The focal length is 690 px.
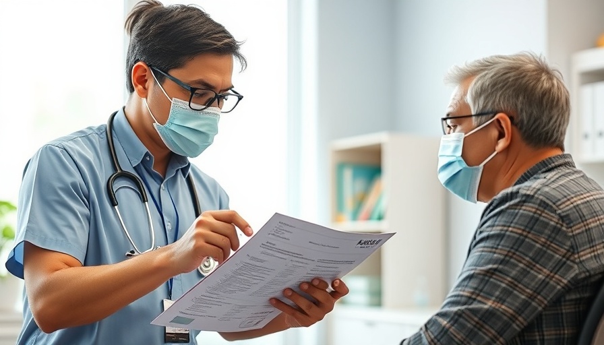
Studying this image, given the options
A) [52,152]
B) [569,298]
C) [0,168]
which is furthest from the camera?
[0,168]

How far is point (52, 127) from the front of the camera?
3.07 metres

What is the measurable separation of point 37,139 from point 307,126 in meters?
1.33

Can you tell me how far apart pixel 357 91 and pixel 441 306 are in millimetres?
2594

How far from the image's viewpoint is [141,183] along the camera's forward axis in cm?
154

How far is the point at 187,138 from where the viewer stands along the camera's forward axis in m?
1.60

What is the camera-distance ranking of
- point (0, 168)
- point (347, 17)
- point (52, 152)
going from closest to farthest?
point (52, 152)
point (0, 168)
point (347, 17)

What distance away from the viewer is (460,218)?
3.36 meters

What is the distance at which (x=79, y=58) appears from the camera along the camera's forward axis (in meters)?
3.11

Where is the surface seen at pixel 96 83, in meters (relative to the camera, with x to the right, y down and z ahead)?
(-0.94, -0.41, 3.14)

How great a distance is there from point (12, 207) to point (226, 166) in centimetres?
99

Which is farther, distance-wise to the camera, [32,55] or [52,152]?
[32,55]

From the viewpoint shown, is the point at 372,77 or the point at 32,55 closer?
the point at 32,55

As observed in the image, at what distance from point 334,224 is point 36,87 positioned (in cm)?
154

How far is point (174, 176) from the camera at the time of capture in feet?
5.50

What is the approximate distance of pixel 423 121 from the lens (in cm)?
363

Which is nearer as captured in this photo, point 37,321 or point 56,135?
point 37,321

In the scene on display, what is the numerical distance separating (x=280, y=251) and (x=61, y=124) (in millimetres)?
2186

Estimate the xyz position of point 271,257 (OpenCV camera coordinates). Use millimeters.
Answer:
(-54, 148, 1204)

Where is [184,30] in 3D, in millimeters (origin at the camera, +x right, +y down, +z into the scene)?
(-266, -320, 1551)

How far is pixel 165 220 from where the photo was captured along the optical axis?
61.7 inches

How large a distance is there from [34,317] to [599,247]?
1050 mm

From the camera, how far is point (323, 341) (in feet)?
11.6
